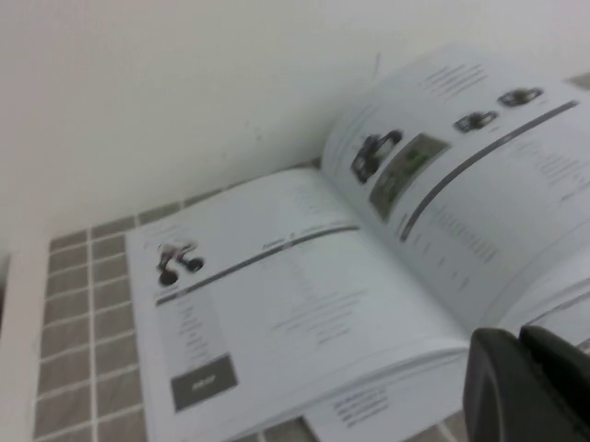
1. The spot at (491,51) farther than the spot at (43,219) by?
9.2 cm.
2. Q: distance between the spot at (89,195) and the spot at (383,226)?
29.0 cm.
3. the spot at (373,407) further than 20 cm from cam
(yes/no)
Yes.
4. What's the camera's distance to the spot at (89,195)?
55.2 cm.
